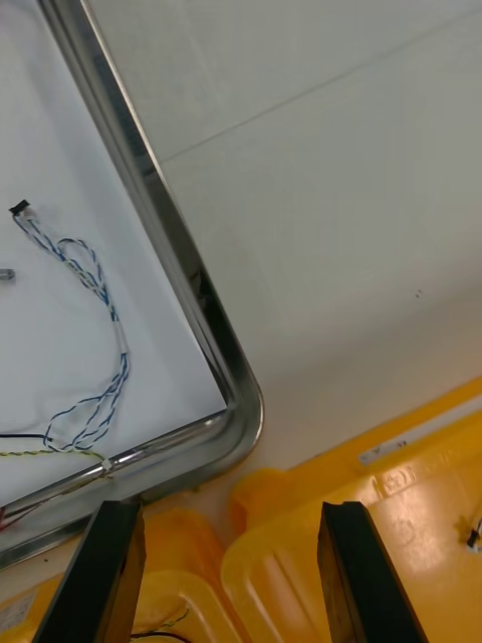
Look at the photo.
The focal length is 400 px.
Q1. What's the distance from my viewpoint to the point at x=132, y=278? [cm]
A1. Somewhere near 23.7 centimeters.

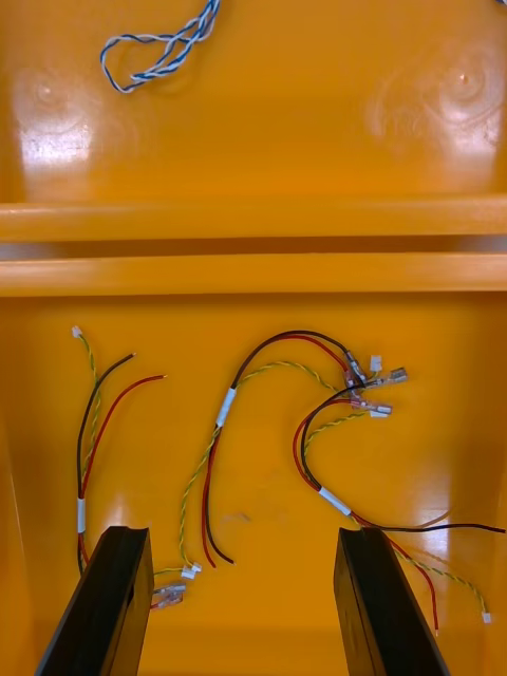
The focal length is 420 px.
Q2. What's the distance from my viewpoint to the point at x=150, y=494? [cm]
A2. Somewhere near 25.5 centimeters.

